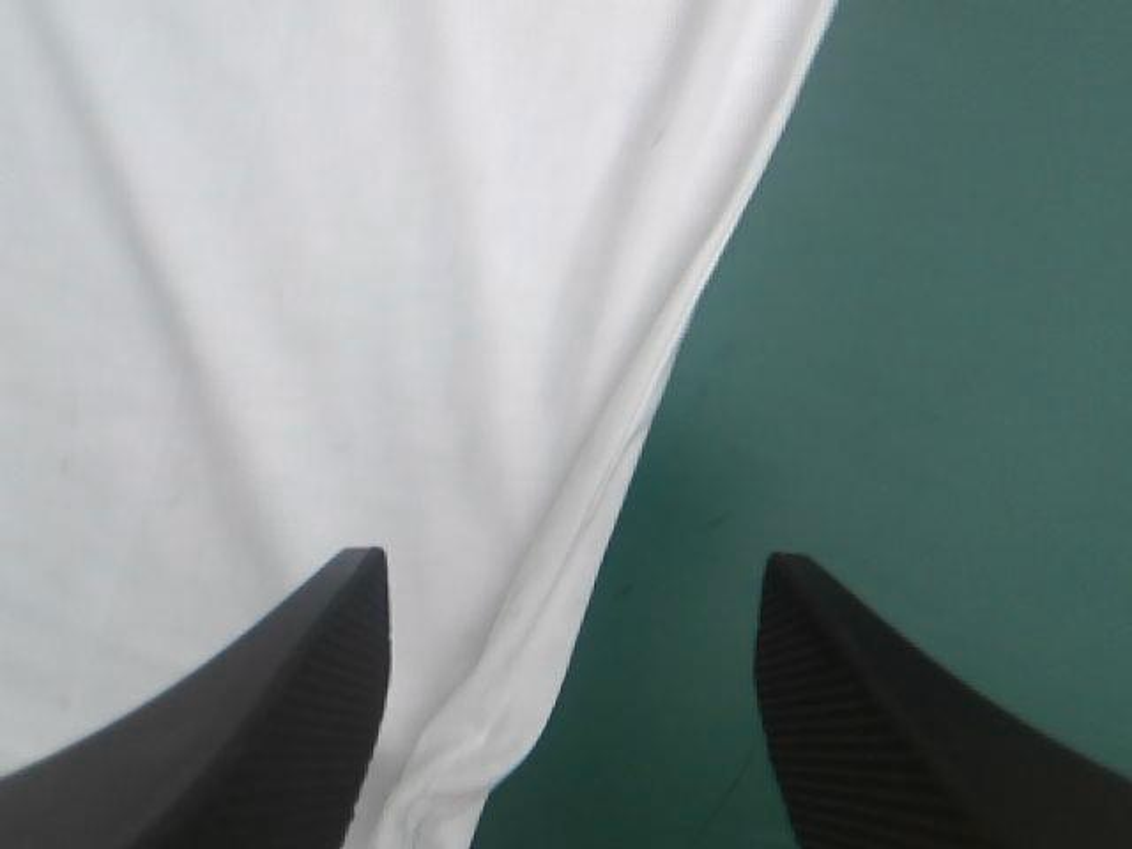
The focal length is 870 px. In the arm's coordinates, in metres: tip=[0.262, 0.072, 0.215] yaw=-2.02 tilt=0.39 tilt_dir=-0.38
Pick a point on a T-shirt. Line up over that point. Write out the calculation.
T-shirt: at (356, 319)
Where the gripper would land: (580, 511)
Offset right in the image ~ -0.064 m
Offset up in the image ~ 0.052 m
Image right, in the arm's axes = (cos(yaw), sin(yaw)) = (cos(-2.02), sin(-2.02)) = (-0.434, -0.901)
Image up, in the arm's axes = (-sin(yaw), cos(yaw)) = (0.901, -0.434)
Move = offset right * image right + offset up * image up = -0.064 * (-0.434, -0.901) + 0.052 * (0.901, -0.434) = (0.075, 0.035) m
New position = tip + move = (0.262, 0.072) + (0.075, 0.035) = (0.337, 0.107) m
Distance to move = sqrt(0.075**2 + 0.035**2) = 0.083 m
Already lined up (within 0.02 m)? 0.083 >= 0.02, so no
